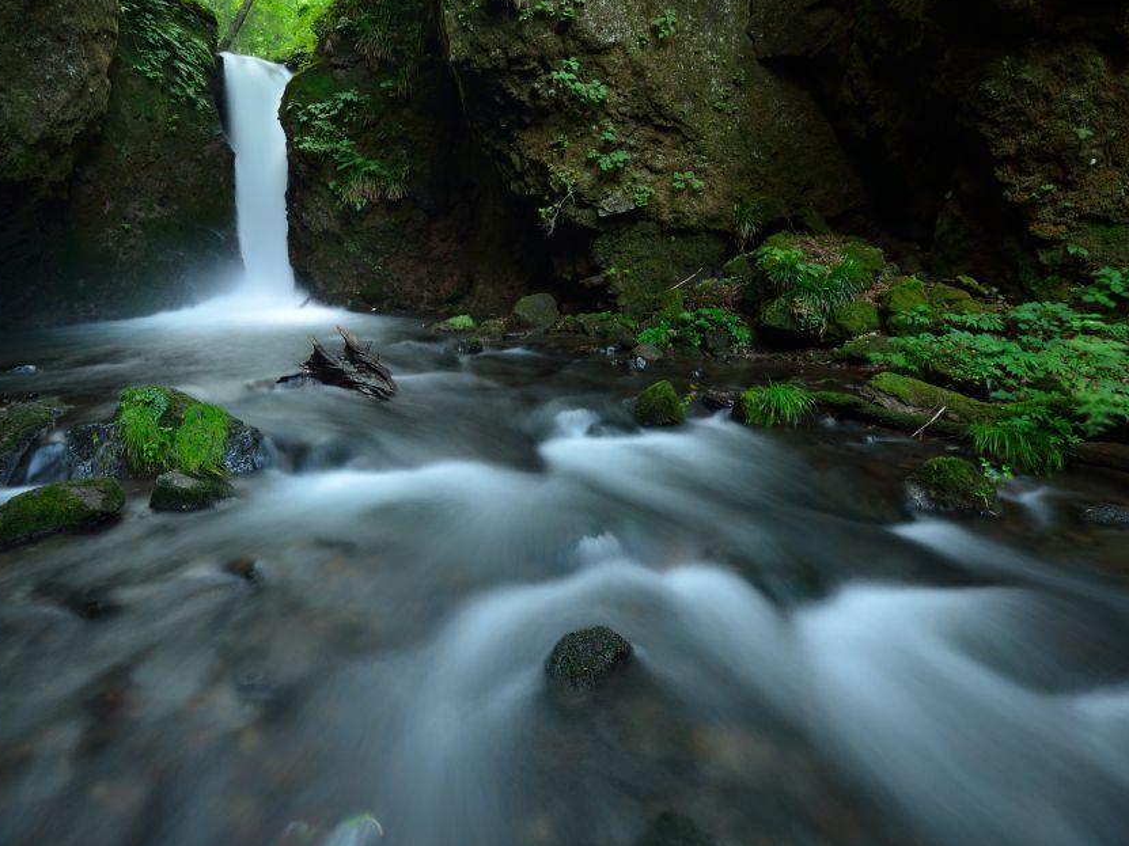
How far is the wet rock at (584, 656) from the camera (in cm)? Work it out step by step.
Endpoints: (547, 679), (621, 635)
Real size ~ 31.6 cm
Size in pixels = sqrt((621 - 547)**2 + (679 - 635)**2) = 86 px
Focal length ~ 650 px
Depth = focal length * real size / size in pixels = 650 * 31.6 / 86 = 238.8 cm
